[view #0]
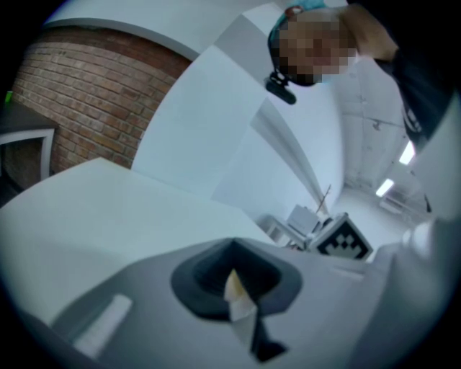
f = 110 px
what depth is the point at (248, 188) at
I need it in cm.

92.2

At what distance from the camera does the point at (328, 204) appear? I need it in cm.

251.4

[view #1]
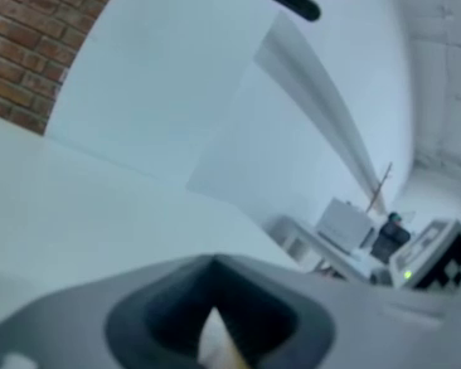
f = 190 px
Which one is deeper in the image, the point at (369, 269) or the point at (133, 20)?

point at (369, 269)

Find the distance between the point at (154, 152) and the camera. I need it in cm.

47.0

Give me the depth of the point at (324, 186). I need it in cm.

144.8

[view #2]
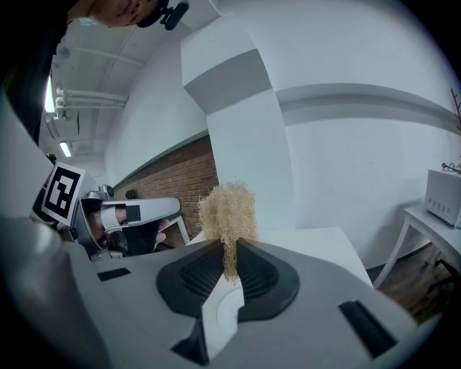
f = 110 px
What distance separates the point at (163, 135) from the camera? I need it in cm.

81.2

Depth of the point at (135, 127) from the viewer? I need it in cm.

103.4

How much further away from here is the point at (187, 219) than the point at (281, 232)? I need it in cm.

61.9

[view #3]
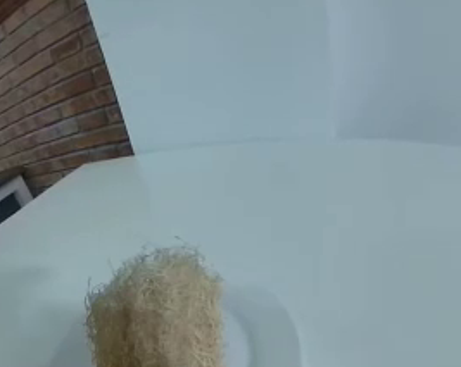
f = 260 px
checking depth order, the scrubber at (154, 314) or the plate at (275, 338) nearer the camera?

scrubber

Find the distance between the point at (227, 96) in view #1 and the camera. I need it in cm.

50.6

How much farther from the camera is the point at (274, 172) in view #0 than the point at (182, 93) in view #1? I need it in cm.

56.9

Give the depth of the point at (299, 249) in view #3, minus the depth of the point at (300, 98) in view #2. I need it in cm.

-22.7

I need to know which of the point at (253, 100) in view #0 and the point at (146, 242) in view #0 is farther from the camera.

point at (253, 100) in view #0

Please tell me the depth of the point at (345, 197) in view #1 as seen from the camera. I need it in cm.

183.4

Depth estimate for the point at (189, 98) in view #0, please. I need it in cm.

36.3

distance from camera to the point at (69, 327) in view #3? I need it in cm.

16.0

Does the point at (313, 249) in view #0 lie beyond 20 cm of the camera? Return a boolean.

false

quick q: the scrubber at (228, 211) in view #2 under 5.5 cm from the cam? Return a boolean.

false

